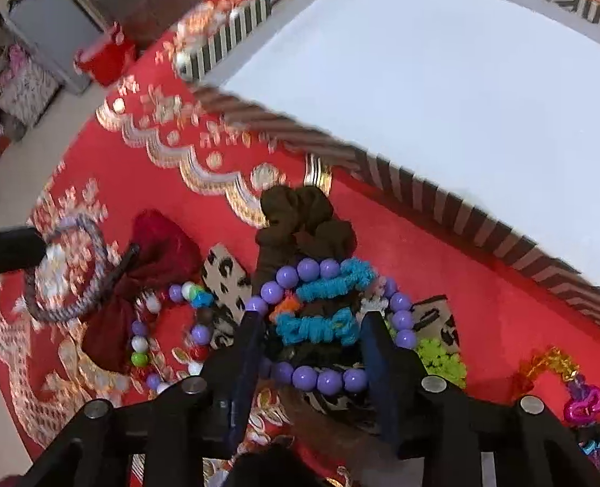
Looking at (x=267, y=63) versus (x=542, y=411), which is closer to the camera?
(x=542, y=411)

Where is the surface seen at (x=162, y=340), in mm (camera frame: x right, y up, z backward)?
(-80, -57, -177)

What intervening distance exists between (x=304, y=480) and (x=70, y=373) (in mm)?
190

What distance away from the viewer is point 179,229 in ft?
0.608

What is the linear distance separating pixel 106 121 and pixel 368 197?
260 mm

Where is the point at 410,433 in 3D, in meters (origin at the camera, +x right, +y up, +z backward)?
(0.025, -0.044, -0.065)

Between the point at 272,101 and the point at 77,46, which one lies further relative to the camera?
the point at 77,46

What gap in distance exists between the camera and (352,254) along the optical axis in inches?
6.21

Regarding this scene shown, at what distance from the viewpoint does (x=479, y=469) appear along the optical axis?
0.048 metres

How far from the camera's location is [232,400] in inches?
2.98

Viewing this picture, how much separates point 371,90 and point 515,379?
0.180m

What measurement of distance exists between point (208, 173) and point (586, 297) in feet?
0.716

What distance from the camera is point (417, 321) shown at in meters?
0.129

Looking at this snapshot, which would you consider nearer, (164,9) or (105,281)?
(105,281)

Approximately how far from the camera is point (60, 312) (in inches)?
5.57

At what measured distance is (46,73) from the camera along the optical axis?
2104mm

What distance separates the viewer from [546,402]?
108mm

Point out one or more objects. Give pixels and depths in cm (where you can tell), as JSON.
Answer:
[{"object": "tray", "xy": [411, 173], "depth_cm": 12.4}, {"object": "mixed bead string", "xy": [141, 340]}, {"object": "blue scrunchie", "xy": [319, 324], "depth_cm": 12.0}, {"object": "brown scrunchie", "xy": [303, 222], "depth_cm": 15.2}, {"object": "purple bead bracelet", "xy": [330, 378]}, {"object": "leopard clip", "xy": [225, 273], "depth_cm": 16.5}]
